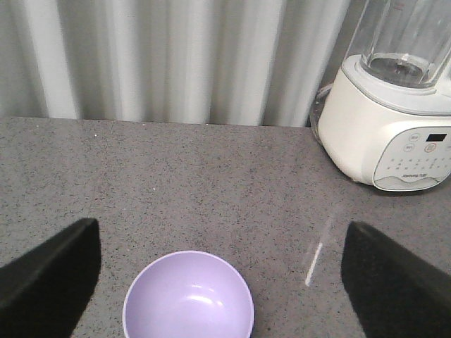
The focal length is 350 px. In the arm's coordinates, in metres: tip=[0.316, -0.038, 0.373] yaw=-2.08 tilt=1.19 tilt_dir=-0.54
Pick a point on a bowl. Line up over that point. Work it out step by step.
Bowl: pixel (190, 295)
Spot straight below the gripper: below the picture
Gap right in the picture ≈ -0.006 m
Gap up in the picture ≈ 0.125 m
Picture right, in the arm's axes = (cos(yaw), sin(yaw)) = (cos(-2.08), sin(-2.08)) = (-0.487, -0.873)
Picture up, in the arm's axes = (-sin(yaw), cos(yaw)) = (0.873, -0.487)
Move = gap right × picture right + gap up × picture up = -0.006 × (-0.487, -0.873) + 0.125 × (0.873, -0.487) = (0.112, -0.056) m
Target = tip + move = (0.316, -0.038) + (0.112, -0.056) = (0.428, -0.094) m
Distance to move = √(0.112² + (-0.056)²) = 0.125 m
Lined up before the move (within 0.02 m)? 0.125 ≥ 0.02, so no
